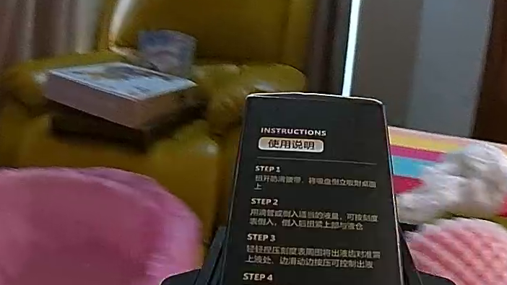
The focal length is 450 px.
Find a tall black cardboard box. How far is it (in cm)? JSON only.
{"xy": [310, 260], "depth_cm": 9.3}
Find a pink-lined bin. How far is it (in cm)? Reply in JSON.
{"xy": [19, 267], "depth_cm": 32.1}
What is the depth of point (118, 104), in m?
0.986
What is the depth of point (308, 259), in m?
0.093
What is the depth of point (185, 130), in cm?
117.5
